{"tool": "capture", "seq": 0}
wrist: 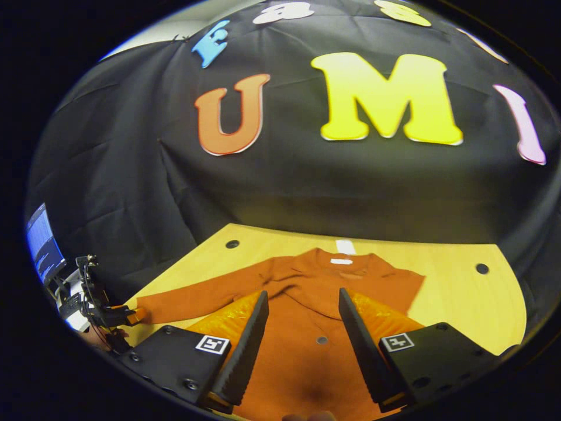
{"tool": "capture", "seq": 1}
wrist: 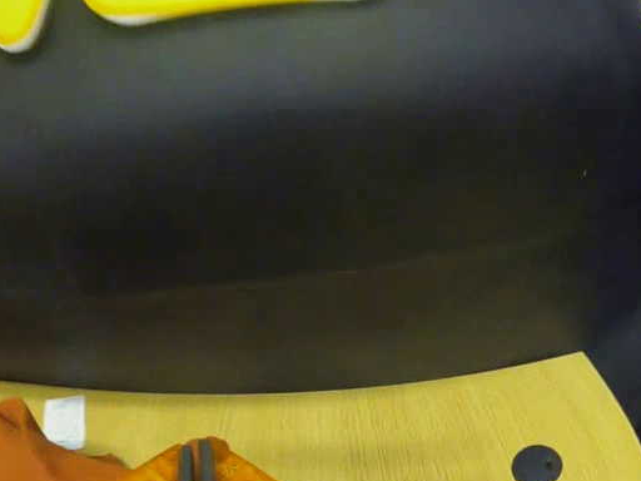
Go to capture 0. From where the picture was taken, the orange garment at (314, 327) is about 29.8 centimeters away.
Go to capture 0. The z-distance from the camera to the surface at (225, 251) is 62.6 centimeters.
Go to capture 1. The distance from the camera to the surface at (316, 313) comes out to 29.1 centimeters.
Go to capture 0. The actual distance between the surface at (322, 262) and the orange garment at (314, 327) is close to 23.2 centimeters.
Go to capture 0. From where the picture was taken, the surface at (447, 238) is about 41.5 centimeters away.
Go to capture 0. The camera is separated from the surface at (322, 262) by 50.1 centimeters.
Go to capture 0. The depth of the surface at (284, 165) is 51.5 centimeters.
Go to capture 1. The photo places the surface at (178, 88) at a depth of 18.6 centimeters.
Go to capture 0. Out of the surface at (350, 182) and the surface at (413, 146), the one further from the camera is the surface at (350, 182).
